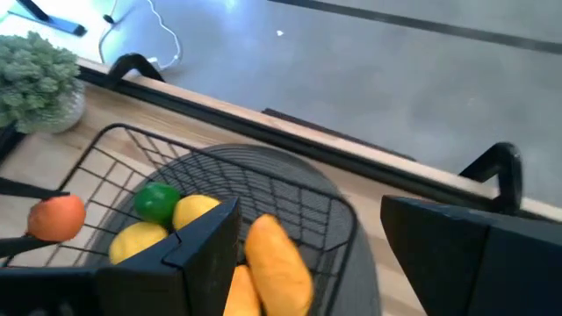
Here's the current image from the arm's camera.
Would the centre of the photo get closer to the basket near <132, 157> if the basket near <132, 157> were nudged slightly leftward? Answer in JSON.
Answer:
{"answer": "no"}
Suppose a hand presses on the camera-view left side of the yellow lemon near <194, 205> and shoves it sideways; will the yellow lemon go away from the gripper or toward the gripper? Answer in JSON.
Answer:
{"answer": "toward the gripper"}
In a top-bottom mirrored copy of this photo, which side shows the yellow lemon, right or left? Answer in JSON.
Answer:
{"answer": "left"}
